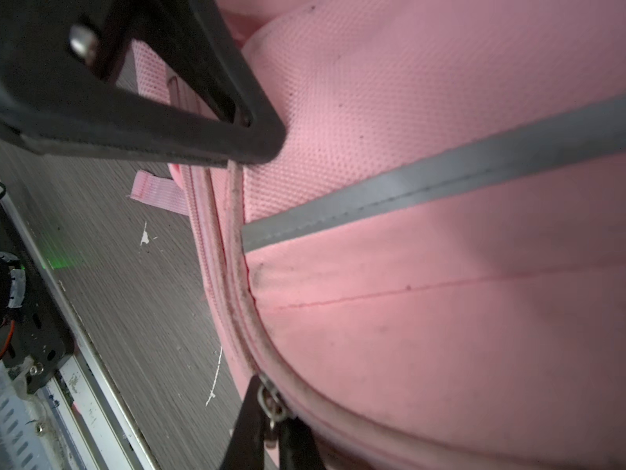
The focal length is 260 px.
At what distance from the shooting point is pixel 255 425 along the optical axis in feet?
0.224

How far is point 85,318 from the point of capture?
0.222m

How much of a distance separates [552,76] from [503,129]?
0.052 ft

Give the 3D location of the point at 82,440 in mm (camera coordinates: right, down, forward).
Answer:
(-208, 175, 208)

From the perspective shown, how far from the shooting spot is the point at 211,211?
0.291 feet

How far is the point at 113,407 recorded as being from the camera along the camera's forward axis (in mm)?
209

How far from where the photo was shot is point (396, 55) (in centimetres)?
8.3

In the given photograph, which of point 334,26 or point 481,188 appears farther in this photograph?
point 334,26

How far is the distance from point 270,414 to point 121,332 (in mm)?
221

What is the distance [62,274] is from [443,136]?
1.087 feet

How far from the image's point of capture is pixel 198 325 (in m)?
0.209

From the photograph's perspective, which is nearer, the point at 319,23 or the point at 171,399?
the point at 319,23

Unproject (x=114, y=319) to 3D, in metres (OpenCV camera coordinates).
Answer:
(-0.184, 0.074, 0.219)

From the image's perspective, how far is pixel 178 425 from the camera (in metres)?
0.202

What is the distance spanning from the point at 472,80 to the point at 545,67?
0.050ft

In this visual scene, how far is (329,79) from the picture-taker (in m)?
0.086

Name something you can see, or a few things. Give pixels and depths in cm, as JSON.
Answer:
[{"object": "grey reflective strip", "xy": [441, 178], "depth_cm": 7.2}]

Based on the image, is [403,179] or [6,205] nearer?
[403,179]
